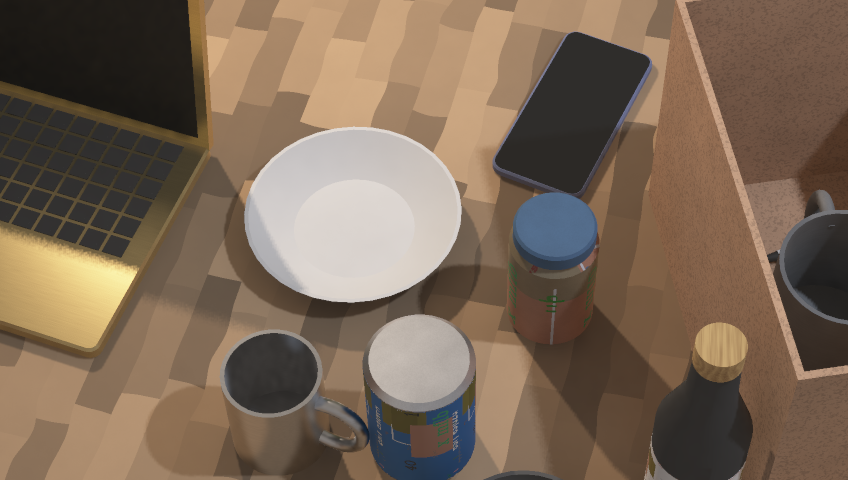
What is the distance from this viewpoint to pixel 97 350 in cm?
128.8

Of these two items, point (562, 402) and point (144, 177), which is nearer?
point (562, 402)

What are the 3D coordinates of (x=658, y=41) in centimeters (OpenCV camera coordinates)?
(19.2, -16.2, 145.9)

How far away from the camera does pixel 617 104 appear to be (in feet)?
4.63

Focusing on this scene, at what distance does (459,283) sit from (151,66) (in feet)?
0.93

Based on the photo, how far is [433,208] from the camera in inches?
53.15

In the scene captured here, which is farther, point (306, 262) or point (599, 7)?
point (599, 7)

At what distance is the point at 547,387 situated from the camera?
127.2cm

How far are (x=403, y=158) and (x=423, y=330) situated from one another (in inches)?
9.28

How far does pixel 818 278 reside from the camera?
3.996 ft

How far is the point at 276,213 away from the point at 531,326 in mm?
220

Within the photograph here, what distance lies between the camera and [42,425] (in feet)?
4.14

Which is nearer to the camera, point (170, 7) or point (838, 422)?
point (838, 422)

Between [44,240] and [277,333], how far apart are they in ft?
0.78

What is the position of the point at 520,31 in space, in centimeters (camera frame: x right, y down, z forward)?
(7.9, -17.2, 146.8)

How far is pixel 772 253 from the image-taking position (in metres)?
1.32

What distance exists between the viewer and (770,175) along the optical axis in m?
1.36

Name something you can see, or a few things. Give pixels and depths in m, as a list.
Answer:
- phone (572, 115): 1.405 m
